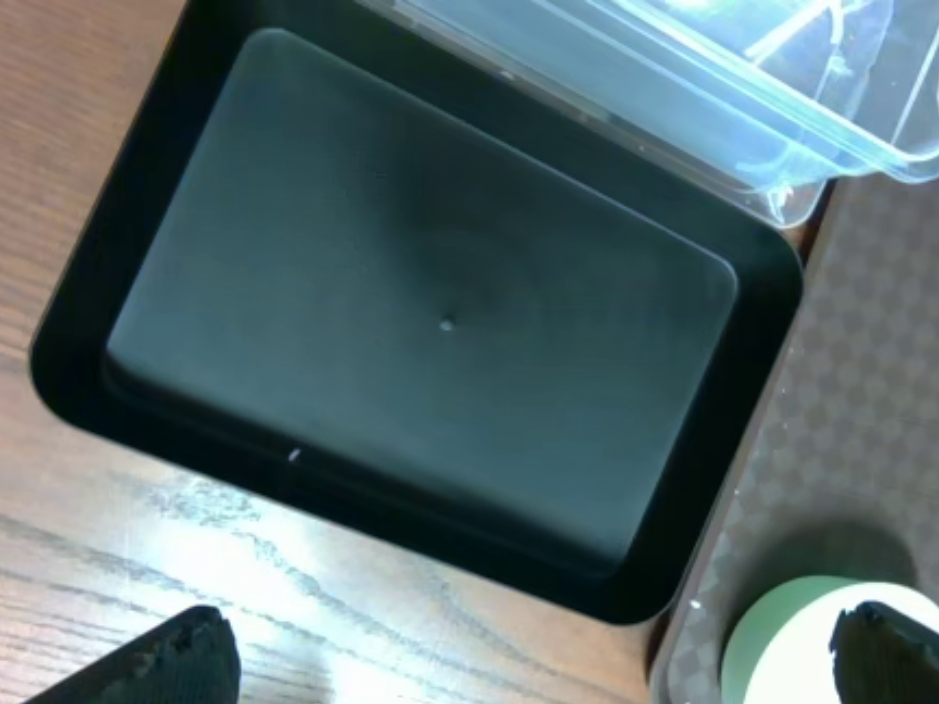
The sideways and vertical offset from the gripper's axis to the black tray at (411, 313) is 2.1 inches left and 1.4 inches down.
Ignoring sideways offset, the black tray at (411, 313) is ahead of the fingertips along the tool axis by 9.0 inches.
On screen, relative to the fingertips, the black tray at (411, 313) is higher.
